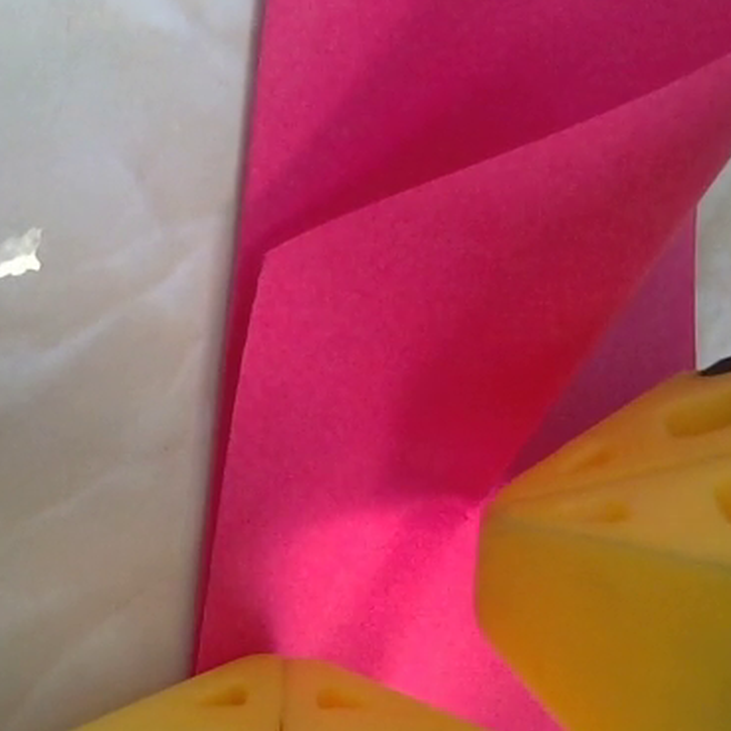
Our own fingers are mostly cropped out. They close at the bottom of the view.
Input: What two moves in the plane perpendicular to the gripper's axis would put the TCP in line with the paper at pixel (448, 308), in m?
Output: It's 0.021 metres to the right and 0.040 metres up in the gripper's frame.
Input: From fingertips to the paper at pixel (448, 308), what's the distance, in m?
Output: Estimated at 0.053 metres.
